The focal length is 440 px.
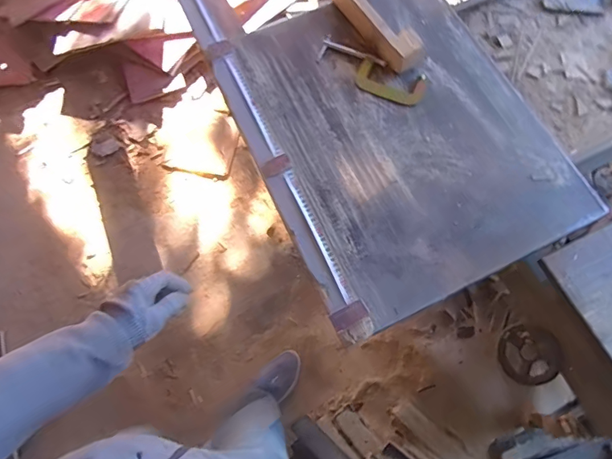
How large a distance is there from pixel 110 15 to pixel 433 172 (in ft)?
4.689

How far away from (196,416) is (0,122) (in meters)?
1.288

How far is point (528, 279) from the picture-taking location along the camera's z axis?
118.2cm

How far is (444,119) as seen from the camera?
35.03 inches

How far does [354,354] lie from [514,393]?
1.522ft

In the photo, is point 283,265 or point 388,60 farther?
point 283,265

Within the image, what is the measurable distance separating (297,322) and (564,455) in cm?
86.8

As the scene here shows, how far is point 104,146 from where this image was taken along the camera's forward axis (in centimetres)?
169.4

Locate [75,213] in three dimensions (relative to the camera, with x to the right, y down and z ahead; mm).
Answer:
(-827, -57, 1645)

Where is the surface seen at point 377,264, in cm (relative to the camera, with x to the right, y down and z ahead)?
(13.0, 6.3, 79.3)

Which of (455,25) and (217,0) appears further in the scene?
(217,0)

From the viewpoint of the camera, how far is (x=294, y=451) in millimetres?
1325

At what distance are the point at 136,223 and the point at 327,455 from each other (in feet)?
3.307

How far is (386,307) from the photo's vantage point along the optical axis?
0.767 metres

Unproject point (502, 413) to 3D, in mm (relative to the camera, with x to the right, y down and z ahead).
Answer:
(540, 504, 1189)

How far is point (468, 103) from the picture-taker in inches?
35.63

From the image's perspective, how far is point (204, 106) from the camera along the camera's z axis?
5.785 feet

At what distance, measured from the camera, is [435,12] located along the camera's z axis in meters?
0.983

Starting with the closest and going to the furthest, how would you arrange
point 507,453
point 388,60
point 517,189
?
point 517,189
point 388,60
point 507,453

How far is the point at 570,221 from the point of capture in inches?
30.96

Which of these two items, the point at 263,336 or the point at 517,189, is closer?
the point at 517,189

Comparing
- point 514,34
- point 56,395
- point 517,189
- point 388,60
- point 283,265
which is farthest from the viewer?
point 283,265

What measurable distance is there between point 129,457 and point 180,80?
152.7 centimetres
